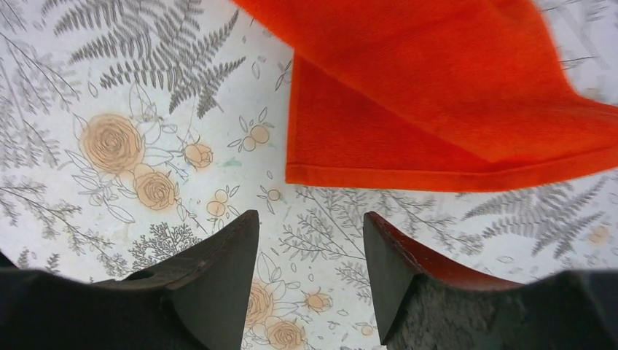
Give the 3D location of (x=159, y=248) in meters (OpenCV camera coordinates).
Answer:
(-0.109, 0.050, 0.226)

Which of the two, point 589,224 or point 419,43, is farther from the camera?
point 589,224

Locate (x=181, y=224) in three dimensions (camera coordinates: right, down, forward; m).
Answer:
(-0.092, 0.032, 0.223)

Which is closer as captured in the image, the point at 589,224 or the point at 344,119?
the point at 344,119

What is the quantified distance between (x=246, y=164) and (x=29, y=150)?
143 millimetres

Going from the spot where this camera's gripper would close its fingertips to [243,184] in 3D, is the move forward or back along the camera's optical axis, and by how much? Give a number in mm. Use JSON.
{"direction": "forward", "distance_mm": 70}

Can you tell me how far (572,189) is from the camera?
233mm

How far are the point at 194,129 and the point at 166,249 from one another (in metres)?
0.089

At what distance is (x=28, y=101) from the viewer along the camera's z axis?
0.659ft

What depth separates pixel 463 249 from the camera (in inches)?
9.39

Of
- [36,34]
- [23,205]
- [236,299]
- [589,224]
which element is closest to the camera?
[236,299]

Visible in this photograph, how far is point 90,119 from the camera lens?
20.5 centimetres

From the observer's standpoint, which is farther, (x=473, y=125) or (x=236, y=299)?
(x=473, y=125)

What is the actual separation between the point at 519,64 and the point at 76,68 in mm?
285

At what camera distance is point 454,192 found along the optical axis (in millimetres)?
227

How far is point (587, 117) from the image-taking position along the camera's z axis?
205mm

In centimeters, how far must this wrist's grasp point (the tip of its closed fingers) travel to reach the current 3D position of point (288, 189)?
7.5

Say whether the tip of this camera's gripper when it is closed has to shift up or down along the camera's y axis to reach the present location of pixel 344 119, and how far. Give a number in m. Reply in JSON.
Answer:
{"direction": "up", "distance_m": 0.057}

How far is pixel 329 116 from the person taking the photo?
0.210m

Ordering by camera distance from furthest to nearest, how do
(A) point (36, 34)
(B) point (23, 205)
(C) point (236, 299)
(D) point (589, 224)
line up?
1. (D) point (589, 224)
2. (B) point (23, 205)
3. (A) point (36, 34)
4. (C) point (236, 299)

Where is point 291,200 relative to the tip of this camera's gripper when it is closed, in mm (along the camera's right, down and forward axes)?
(-13, -2, 74)

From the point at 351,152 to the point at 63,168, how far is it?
19.5 cm

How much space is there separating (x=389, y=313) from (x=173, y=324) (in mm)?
65

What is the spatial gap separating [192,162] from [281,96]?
75mm

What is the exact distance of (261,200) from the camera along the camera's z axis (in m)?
0.222

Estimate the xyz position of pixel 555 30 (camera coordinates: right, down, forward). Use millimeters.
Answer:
(163, -99, 209)

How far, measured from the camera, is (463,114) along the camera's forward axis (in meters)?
0.208
